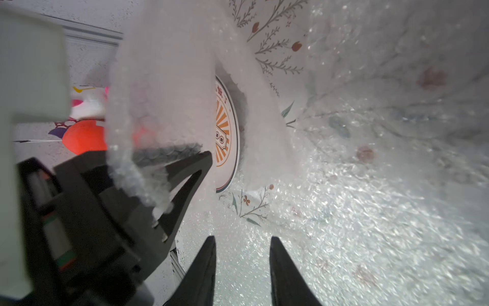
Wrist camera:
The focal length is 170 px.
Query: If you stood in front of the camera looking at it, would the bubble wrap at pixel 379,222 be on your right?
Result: No.
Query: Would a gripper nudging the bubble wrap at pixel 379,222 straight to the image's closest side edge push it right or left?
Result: Right.
